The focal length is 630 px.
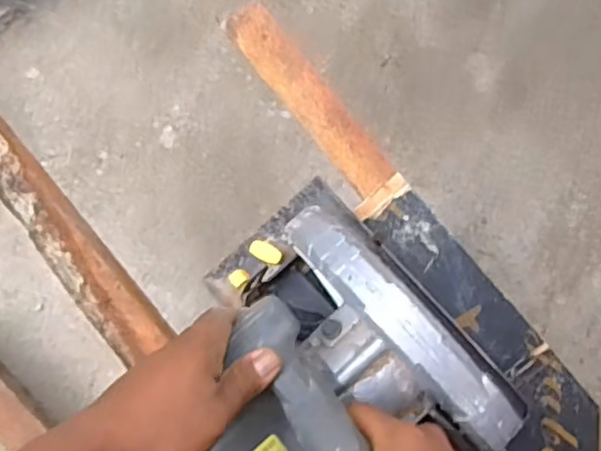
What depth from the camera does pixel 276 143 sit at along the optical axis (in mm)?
817

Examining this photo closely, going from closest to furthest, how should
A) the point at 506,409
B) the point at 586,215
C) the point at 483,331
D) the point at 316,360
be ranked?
1. the point at 506,409
2. the point at 316,360
3. the point at 483,331
4. the point at 586,215

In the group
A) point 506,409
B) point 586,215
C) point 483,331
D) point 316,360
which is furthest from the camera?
point 586,215

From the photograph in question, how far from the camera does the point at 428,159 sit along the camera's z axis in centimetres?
81.7

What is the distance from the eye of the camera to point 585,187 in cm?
80.2

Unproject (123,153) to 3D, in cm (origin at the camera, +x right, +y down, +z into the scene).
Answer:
(-21.2, -9.0, 82.7)

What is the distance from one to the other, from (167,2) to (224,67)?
0.363 feet

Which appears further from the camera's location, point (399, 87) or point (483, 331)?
point (399, 87)

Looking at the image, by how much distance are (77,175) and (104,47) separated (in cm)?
16.3

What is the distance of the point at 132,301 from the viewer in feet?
1.958

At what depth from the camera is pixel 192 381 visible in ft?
1.280

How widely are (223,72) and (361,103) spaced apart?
18.0 centimetres

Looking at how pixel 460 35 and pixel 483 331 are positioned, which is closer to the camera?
pixel 483 331

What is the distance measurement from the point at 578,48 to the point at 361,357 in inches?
23.72

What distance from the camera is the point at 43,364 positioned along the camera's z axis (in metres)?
0.820

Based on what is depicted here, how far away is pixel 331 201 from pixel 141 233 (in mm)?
329

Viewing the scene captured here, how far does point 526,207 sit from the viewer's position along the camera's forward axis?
806 millimetres

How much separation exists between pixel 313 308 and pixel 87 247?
0.671 feet

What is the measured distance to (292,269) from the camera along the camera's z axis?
0.574m

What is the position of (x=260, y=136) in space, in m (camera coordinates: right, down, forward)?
(-0.047, -0.114, 0.817)

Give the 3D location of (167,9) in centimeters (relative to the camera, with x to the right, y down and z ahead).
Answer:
(-16.6, -27.7, 83.9)

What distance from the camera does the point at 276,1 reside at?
0.831m

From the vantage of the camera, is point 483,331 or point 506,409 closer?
point 506,409
